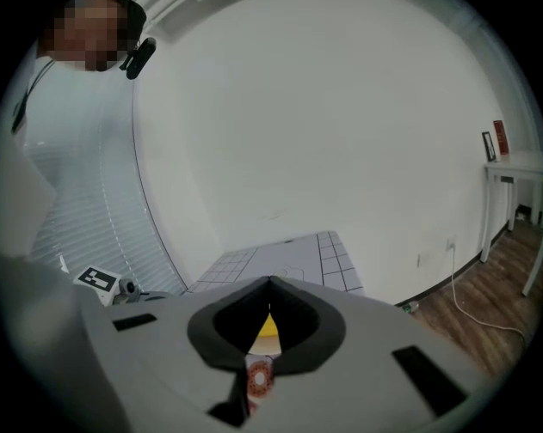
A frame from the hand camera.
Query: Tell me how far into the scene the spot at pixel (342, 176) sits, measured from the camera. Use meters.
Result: about 0.467 m
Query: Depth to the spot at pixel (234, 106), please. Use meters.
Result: about 0.485 m
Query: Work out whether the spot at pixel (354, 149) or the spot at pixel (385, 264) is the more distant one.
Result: the spot at pixel (385, 264)
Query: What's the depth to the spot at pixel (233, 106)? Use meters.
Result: about 0.487 m
